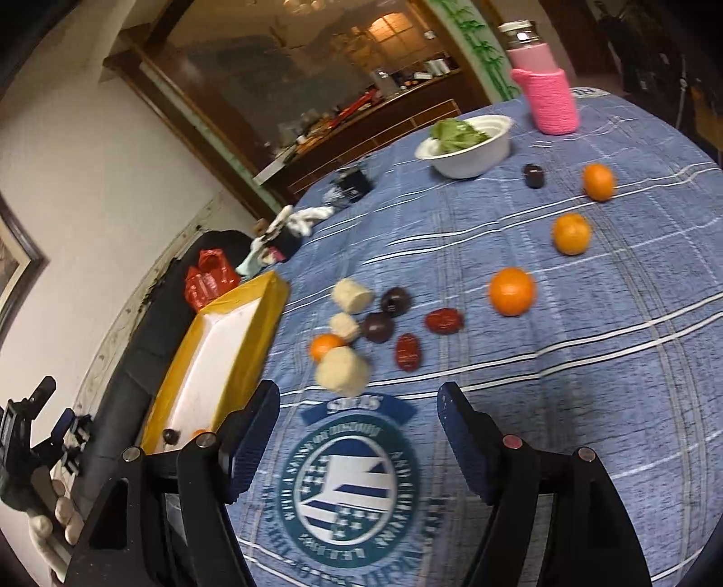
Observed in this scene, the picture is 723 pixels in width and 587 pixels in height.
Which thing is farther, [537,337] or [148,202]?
[148,202]

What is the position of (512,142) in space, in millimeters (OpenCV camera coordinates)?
(241, -263, 320)

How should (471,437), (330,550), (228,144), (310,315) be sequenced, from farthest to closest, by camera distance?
(228,144)
(310,315)
(330,550)
(471,437)

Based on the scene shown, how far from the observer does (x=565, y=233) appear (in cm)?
15.7

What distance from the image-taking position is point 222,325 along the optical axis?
481 mm

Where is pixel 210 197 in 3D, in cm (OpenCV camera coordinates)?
(-101.3, -78.9, 161.3)

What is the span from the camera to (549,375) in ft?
0.440

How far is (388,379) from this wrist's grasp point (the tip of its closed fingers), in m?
0.085

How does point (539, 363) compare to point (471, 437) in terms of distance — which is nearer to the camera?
point (471, 437)

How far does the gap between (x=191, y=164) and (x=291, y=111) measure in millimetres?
854

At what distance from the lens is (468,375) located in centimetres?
17.1

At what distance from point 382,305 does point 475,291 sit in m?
0.081

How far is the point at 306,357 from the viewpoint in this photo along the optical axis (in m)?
0.278

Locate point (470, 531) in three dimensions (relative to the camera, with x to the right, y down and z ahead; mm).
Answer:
(61, 118, 105)

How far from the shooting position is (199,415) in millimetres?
337

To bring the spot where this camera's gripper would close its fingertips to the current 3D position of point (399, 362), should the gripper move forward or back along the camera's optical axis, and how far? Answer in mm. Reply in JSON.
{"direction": "forward", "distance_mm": 68}

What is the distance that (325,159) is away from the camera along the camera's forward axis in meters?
1.195

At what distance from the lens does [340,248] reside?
0.401 m

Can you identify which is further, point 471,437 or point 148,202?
point 148,202

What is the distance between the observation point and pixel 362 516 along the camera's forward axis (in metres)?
0.145

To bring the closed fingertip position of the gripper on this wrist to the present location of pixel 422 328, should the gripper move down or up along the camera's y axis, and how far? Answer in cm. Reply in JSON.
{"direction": "up", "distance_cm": 2.3}

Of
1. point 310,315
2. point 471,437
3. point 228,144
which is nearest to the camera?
point 471,437

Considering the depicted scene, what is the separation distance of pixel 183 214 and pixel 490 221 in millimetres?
1802

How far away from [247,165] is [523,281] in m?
1.617

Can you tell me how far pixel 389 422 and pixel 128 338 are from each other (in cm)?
149.9

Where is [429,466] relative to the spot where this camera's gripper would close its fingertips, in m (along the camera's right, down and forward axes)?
(0.043, 0.058, 0.017)

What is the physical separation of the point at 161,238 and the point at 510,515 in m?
1.813
